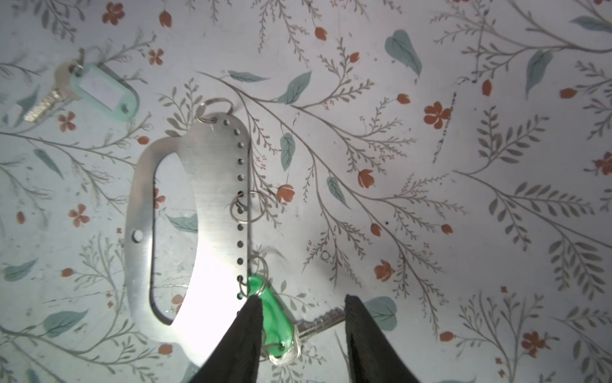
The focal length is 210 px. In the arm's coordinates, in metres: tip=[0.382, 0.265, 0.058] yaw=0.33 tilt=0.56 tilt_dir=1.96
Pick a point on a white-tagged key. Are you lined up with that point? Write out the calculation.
White-tagged key: pixel (60, 94)
Spot straight below the gripper: (304, 276)
Error right in the image ≈ -0.169 m
Error up in the image ≈ 0.116 m
Image right, in the arm's axes = (cos(yaw), sin(yaw)) = (cos(0.33), sin(0.33)) = (0.946, 0.324)
Image up, in the arm's axes = (-sin(yaw), cos(yaw)) = (-0.324, 0.946)
Move = error right · image right + error up · image up = -0.169 · (0.946, 0.324) + 0.116 · (-0.324, 0.946) = (-0.197, 0.055) m
Goal = tip + move = (0.382, 0.265) + (-0.197, 0.055) = (0.185, 0.320) m
Distance to move = √((-0.197)² + 0.055²) = 0.205 m
Lined up (within 0.02 m)? 0.205 ≥ 0.02, so no
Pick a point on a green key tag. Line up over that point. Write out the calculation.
Green key tag: pixel (94, 85)
Spot straight below the gripper: (304, 276)
Error right in the image ≈ -0.142 m
Error up in the image ≈ 0.119 m
Image right, in the arm's axes = (cos(yaw), sin(yaw)) = (cos(0.33), sin(0.33)) = (0.946, 0.324)
Image up, in the arm's axes = (-sin(yaw), cos(yaw)) = (-0.324, 0.946)
Move = error right · image right + error up · image up = -0.142 · (0.946, 0.324) + 0.119 · (-0.324, 0.946) = (-0.173, 0.067) m
Goal = tip + move = (0.382, 0.265) + (-0.173, 0.067) = (0.209, 0.332) m
Distance to move = √((-0.173)² + 0.067²) = 0.186 m
Lined up to begin with (within 0.02 m)? 0.186 ≥ 0.02, so no
